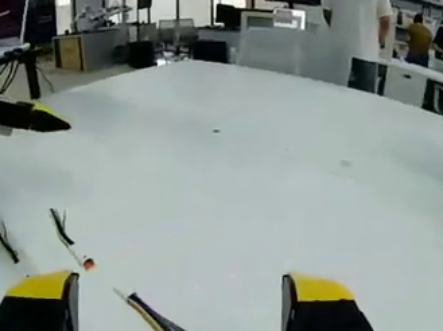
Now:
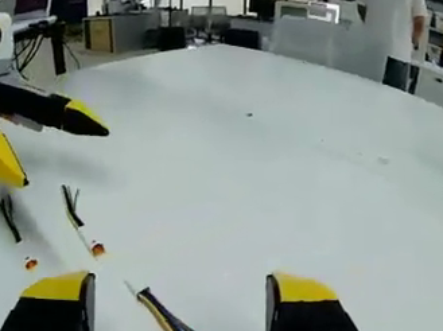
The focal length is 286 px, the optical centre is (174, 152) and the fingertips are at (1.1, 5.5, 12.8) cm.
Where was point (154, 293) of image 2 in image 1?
[140, 297]
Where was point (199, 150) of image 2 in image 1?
[172, 165]
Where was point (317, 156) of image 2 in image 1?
[283, 164]
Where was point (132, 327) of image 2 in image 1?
[124, 328]
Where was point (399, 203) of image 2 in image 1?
[365, 202]
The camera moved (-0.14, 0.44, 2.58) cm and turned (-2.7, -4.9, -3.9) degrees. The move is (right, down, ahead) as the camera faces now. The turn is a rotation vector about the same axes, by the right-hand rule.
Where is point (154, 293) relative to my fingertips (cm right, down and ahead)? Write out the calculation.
Same point in image 1: (140, 297)
Lens distortion: too large to triangulate
Estimated depth ≈ 16.7 cm
Right of the camera ≈ -1.3 cm
Down from the camera ≈ 9.1 cm
Offset = (right, down, depth) − fingertips = (-1.3, 9.1, 16.7) − (1.1, 5.5, 12.8) = (-2.4, 3.6, 3.9) cm
Between the fingers? no
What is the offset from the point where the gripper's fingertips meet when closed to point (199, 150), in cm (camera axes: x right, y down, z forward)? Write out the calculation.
Same point in image 1: (172, 165)
Lens distortion: small
Without the rotation = (172, 165) rotated by (2.7, 4.9, 3.9) degrees = (196, 152)
Parallax in x = 196 − 199 = -3 px, too small to triangulate
Estimated depth ≈ 33.0 cm
Right of the camera = (x − centre x) × depth ÷ focal length = (199 − 174) × 33.0 ÷ 286 = 2.9 cm
Down from the camera = (y − centre y) × depth ÷ focal length = (150 − 152) × 33.0 ÷ 286 = -0.2 cm
Offset = (right, down, depth) − fingertips = (2.9, -0.2, 33.0) − (1.1, 5.5, 12.8) = (1.8, -5.7, 20.2) cm
Between the fingers? no
